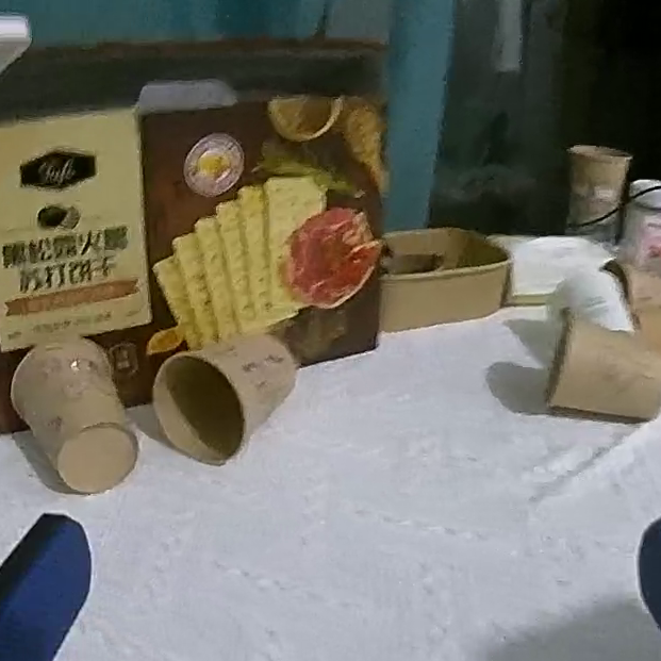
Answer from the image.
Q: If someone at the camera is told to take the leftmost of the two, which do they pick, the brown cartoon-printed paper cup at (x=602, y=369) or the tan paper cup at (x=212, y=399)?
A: the tan paper cup
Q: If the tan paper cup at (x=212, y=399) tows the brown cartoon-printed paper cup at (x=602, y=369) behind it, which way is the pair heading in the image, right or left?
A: left
